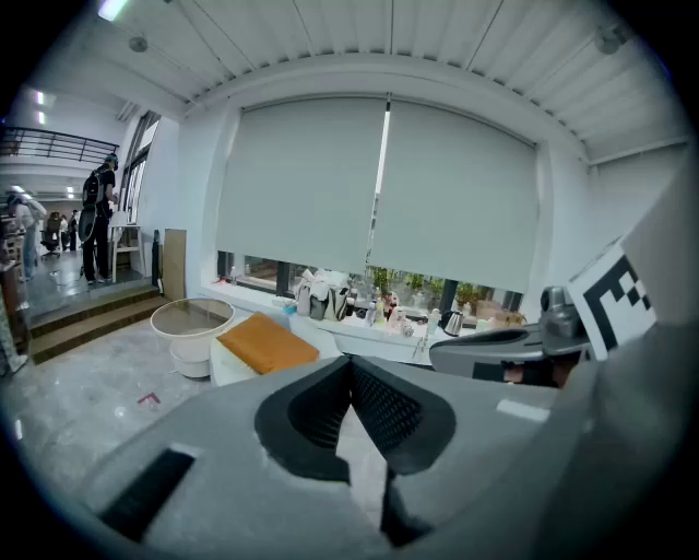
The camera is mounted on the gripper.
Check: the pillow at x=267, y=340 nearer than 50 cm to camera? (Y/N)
N
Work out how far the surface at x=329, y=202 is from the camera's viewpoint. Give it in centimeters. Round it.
137 cm
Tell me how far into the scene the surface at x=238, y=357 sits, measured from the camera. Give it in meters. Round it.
0.74 m
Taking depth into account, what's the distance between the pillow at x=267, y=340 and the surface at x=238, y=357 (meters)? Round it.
0.19 m
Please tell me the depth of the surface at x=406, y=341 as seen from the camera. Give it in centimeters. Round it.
128 cm
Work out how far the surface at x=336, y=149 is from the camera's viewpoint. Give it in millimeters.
1280 mm
